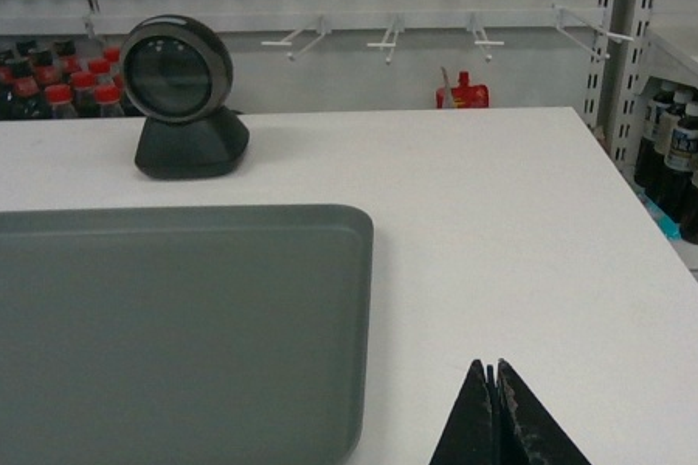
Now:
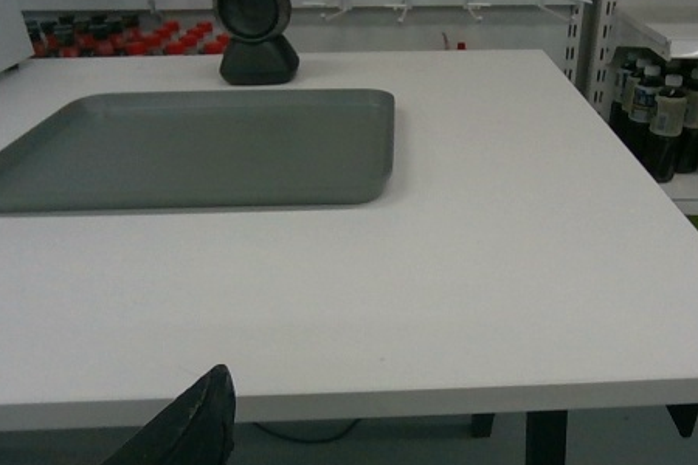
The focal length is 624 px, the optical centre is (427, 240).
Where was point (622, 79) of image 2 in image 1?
[655, 114]
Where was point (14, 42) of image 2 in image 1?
out of view
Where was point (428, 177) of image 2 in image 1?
[426, 409]
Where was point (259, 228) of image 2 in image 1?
out of view
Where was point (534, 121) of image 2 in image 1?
[579, 257]
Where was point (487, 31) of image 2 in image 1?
[495, 57]
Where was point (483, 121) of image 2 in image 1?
[505, 258]
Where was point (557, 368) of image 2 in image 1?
out of view
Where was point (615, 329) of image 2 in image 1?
out of view
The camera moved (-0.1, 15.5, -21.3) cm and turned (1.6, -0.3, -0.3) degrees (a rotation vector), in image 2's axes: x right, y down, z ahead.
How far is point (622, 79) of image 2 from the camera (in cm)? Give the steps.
Same point in image 1: (655, 114)
Lens distortion: small
Without the rotation = (655, 114) rotated by (-1.6, 0.3, 0.3) degrees = (658, 133)
Parallax in y = 133 - 79 = 54 px
Pixels from centre = 133 - 240 = -107 px
Depth = (focal length * move down - pixels from centre * move ahead) / parallax = (624 * 15.5 - (-107) * (-21.3)) / 54 = (9672 - 2279.1) / 54 = 7392.9 / 54 = 136.9 cm
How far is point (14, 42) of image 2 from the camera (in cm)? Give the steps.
Same point in image 1: out of view, so can't triangulate
Depth by eye: about 83.9 cm
